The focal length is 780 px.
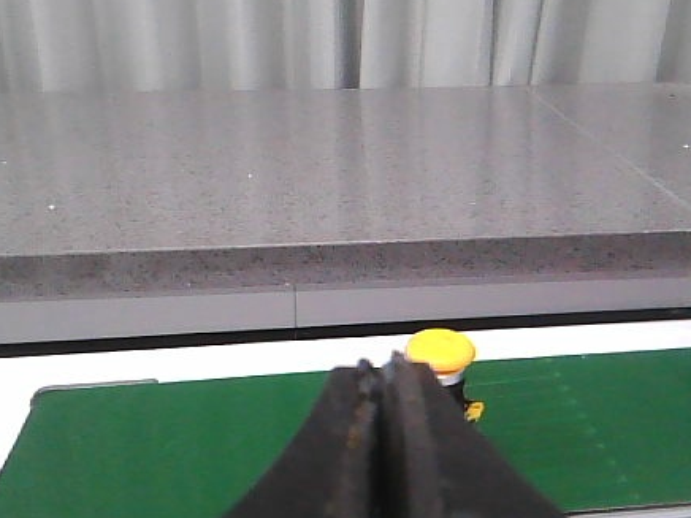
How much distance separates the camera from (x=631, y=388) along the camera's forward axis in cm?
50.2

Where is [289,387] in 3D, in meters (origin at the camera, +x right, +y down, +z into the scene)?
(-0.037, 0.085, 0.517)

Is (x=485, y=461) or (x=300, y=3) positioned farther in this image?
(x=300, y=3)

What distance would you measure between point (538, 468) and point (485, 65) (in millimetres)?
937

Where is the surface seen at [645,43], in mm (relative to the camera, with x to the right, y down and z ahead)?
(502, -360, 1277)

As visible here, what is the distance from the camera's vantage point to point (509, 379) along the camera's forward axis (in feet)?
1.70

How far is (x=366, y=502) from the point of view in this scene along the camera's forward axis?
0.09 m

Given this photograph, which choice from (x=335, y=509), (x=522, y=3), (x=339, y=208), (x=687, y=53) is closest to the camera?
(x=335, y=509)

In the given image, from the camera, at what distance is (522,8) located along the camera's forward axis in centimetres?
121.1

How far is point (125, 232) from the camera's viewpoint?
0.69 meters

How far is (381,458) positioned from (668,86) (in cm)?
128.2

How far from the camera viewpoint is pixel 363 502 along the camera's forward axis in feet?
0.27

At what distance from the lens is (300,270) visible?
26.60 inches

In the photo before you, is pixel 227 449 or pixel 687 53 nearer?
pixel 227 449

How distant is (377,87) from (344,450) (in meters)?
1.22

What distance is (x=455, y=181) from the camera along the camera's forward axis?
2.665ft

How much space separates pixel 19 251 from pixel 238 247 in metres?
0.18

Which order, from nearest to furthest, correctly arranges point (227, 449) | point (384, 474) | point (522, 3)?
point (384, 474), point (227, 449), point (522, 3)

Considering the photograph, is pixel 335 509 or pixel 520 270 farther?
pixel 520 270

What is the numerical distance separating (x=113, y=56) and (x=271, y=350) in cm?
75.7

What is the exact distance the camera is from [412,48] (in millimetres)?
1253

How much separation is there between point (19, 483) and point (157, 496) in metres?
0.08

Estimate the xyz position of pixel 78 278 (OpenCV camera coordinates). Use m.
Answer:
(-0.224, 0.016, 0.665)
